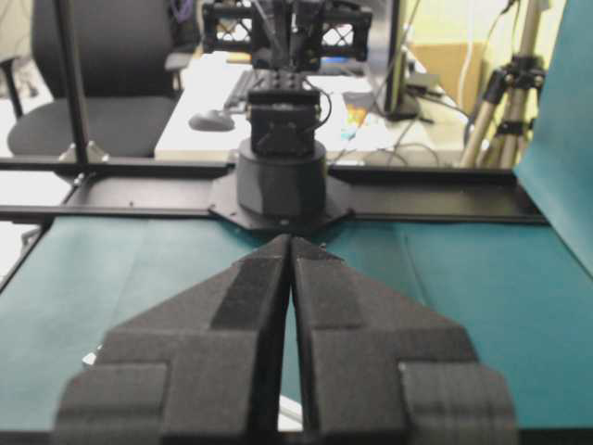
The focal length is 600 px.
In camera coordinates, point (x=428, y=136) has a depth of 1.15 meters.
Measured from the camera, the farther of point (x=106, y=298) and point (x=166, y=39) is point (x=166, y=39).
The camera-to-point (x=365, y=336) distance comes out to 0.08 meters.
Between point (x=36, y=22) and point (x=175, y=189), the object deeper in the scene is point (x=36, y=22).
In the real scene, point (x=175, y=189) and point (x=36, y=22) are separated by 1.26 meters, point to point.
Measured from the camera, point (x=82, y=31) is 1.87 meters away.
